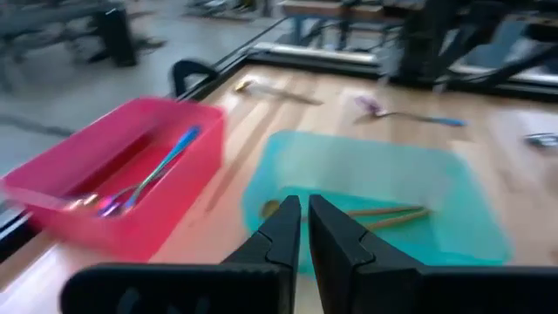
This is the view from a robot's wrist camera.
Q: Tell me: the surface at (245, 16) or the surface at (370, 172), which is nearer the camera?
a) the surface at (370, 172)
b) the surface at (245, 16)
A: a
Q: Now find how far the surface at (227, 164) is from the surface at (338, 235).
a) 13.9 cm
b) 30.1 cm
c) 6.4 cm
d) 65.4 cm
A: b
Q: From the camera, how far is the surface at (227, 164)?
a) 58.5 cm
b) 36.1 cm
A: b
